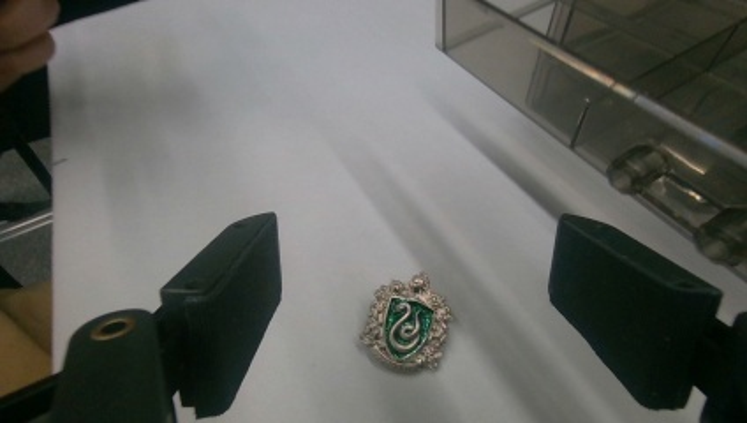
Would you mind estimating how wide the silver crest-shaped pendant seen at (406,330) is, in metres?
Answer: 0.032 metres
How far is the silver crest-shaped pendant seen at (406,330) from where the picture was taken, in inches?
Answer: 6.0 inches
